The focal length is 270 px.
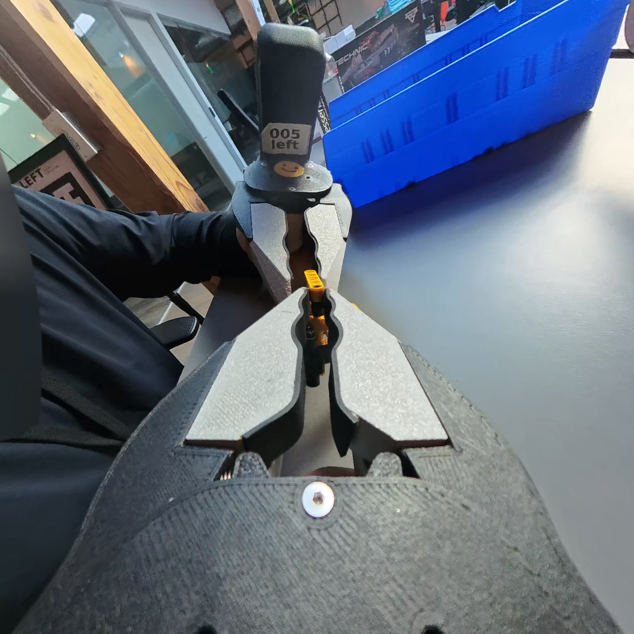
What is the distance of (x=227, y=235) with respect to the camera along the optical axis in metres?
0.351

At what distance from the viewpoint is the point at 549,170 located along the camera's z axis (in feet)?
0.819

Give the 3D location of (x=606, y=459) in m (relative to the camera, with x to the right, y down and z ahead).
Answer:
(0.124, 0.061, 0.114)

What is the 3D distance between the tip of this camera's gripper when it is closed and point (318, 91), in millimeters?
147

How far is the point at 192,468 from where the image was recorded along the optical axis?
0.058 meters

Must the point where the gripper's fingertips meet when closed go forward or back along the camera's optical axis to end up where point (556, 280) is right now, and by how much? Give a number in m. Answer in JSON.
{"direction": "forward", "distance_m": 0.023}

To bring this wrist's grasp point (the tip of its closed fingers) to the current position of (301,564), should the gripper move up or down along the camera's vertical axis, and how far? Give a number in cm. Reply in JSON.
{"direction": "down", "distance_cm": 5.3}

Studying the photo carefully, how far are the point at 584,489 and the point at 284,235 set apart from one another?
0.201m

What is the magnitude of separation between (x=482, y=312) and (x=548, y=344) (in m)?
0.041

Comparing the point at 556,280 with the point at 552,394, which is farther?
the point at 556,280

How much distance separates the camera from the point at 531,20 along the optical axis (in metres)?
0.231

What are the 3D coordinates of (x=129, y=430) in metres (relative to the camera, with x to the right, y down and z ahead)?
(-0.212, 0.128, 0.301)

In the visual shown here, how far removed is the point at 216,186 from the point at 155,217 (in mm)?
4752

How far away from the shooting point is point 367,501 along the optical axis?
50 mm

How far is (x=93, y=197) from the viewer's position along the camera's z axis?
692 millimetres

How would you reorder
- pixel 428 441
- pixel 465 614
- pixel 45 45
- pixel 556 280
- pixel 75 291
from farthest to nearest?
pixel 45 45 > pixel 75 291 > pixel 556 280 > pixel 428 441 > pixel 465 614

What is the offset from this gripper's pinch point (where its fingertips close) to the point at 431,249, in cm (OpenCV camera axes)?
(10.8, -4.9, 9.7)

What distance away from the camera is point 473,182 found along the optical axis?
29.2cm

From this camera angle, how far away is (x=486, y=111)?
0.928 feet

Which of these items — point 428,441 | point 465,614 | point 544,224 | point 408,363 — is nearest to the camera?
point 465,614

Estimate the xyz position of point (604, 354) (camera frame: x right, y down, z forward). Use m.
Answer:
(0.149, 0.019, 0.138)

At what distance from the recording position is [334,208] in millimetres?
211

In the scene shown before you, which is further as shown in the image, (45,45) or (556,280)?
(45,45)

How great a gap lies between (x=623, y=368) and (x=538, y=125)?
0.300 metres

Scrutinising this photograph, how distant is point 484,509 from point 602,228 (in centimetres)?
23.6

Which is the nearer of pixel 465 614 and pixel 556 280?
pixel 465 614

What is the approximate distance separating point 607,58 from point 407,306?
30.9 cm
